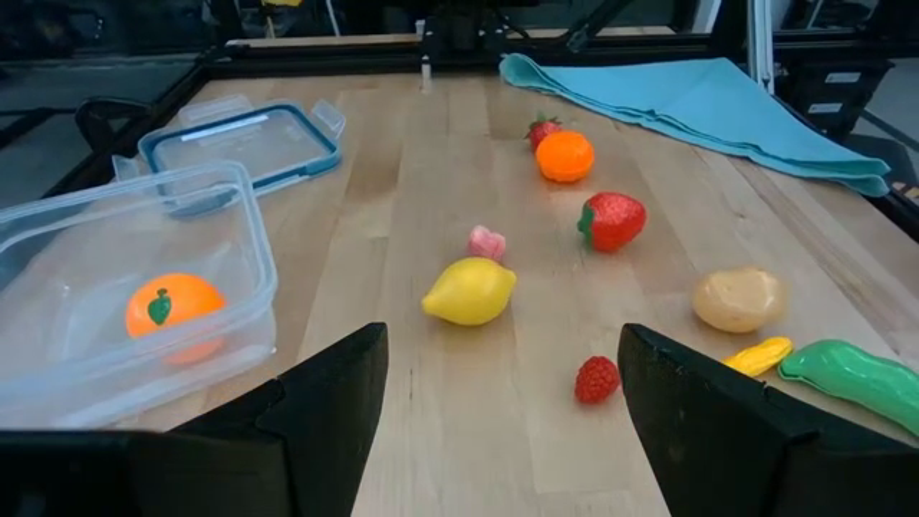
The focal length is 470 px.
How far does the orange toy fruit located at <566, 150> lie from the point of view of this shot in inches?
=> 16.5 in
If you stretched a string from the orange toy fruit located at <566, 150> straight to the red strawberry located at <598, 374>, how long would it be in inches?
=> 9.0 in
To grasp the orange toy fruit located at <566, 150>, what opening width is needed in inches?
=> 2.0 in
What's the z-distance of the red strawberry located at <598, 374> from the camera in inches?
=> 10.3 in
